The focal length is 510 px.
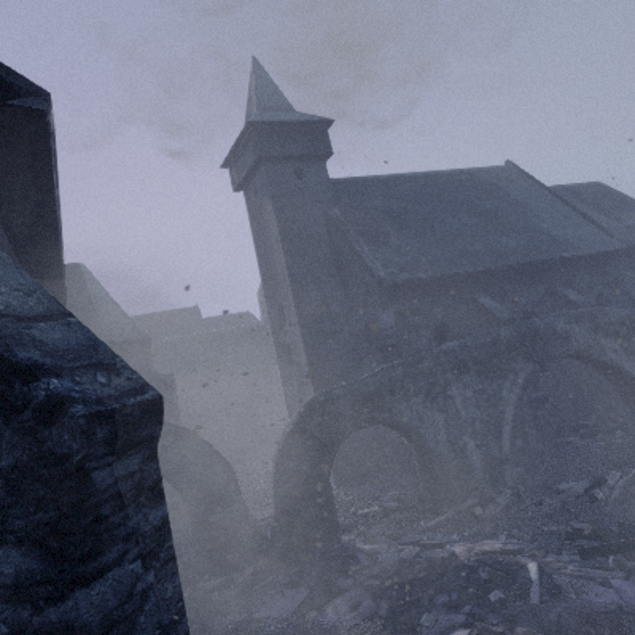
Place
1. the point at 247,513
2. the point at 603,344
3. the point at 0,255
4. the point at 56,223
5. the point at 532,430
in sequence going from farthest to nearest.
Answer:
1. the point at 532,430
2. the point at 603,344
3. the point at 247,513
4. the point at 56,223
5. the point at 0,255

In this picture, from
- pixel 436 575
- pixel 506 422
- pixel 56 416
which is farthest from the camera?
pixel 506 422

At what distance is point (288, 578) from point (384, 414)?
4702 mm

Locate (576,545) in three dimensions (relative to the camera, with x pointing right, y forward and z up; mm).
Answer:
(5175, 12040, -4511)

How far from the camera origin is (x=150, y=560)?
2.58m

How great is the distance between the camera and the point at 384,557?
40.8 ft

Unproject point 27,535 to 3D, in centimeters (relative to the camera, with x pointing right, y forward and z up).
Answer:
(-130, 227, -96)

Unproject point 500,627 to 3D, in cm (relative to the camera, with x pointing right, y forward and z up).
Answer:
(257, 861, -443)

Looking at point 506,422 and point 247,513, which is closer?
point 247,513

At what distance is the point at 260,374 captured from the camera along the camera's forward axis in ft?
140

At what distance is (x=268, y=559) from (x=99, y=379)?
12082 millimetres

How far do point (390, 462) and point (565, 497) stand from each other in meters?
7.91

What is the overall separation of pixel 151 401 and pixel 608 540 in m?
12.1

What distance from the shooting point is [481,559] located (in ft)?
36.3

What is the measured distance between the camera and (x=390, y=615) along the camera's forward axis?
10.4 m

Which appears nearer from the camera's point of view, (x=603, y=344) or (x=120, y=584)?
(x=120, y=584)

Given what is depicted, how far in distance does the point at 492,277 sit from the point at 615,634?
15.1 m

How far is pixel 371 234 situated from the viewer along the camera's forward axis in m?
22.0

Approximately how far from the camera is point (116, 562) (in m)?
2.37

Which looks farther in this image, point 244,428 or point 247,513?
point 244,428

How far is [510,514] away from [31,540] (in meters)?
13.4

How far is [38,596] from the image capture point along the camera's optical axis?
2256 mm

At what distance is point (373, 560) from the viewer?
12.7 meters
